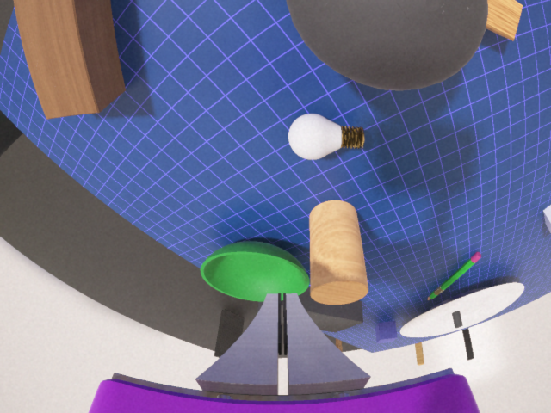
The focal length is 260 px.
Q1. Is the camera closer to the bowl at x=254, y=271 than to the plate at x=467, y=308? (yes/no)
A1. yes

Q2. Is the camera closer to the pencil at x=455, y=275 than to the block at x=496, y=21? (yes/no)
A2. no

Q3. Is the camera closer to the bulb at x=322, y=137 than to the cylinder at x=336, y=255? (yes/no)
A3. yes

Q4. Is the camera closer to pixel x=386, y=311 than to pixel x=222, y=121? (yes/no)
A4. no

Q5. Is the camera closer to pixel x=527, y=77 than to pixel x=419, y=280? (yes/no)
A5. yes

